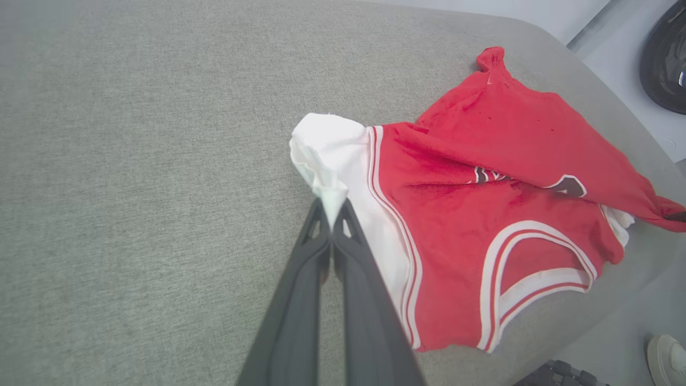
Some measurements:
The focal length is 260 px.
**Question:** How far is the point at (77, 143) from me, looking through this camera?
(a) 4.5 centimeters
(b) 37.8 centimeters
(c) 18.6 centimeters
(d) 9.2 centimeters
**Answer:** c

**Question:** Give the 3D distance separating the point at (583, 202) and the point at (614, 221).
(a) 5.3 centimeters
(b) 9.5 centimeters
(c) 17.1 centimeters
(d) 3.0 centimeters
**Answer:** a

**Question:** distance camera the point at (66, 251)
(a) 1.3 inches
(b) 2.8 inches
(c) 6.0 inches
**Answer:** c

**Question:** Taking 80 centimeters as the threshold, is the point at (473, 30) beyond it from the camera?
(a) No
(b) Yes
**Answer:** a

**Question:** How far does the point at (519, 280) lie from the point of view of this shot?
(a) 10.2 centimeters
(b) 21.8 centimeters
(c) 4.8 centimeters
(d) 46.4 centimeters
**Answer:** b

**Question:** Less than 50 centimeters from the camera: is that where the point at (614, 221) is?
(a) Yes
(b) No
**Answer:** a

